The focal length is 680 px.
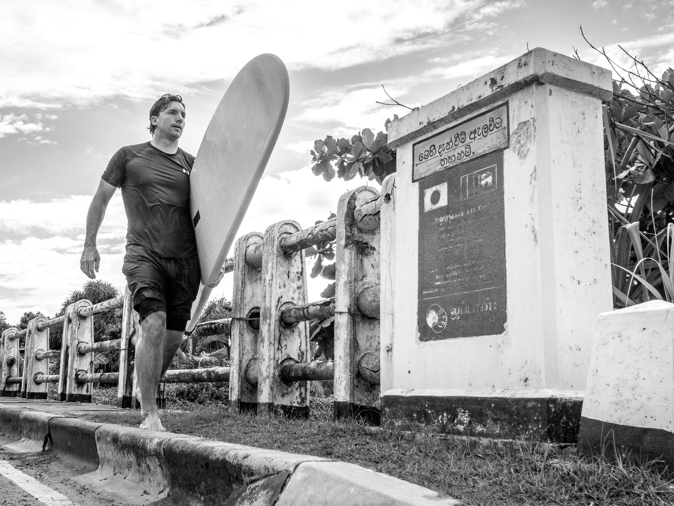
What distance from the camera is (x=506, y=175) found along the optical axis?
2657mm

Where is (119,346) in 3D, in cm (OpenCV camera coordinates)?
(-227, 97, 706)

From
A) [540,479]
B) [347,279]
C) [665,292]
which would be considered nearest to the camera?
[540,479]

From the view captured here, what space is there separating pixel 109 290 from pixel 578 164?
118 ft

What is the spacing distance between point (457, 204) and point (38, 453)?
11.3 feet

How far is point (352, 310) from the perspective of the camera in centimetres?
379

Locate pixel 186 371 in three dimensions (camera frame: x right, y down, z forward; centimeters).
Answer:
(-131, 103, 587)

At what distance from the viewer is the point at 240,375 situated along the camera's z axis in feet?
15.7

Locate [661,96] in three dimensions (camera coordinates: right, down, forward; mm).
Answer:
(2068, -995, 4334)

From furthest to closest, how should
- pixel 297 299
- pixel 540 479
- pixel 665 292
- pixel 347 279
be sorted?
pixel 297 299 > pixel 347 279 > pixel 665 292 > pixel 540 479

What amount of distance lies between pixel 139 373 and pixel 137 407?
264 centimetres

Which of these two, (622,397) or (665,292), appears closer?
(622,397)

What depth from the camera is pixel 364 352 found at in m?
3.78

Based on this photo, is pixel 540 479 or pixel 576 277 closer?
pixel 540 479

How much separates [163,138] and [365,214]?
1.51m

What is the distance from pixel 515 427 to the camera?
2.44m

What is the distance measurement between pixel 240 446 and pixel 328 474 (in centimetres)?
74

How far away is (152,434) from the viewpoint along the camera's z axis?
3.24m

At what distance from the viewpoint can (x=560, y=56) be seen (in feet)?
8.64

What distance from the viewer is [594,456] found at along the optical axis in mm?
2091

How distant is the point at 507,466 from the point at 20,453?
3783 mm

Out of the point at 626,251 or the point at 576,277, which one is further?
the point at 626,251

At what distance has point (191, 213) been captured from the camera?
428 cm
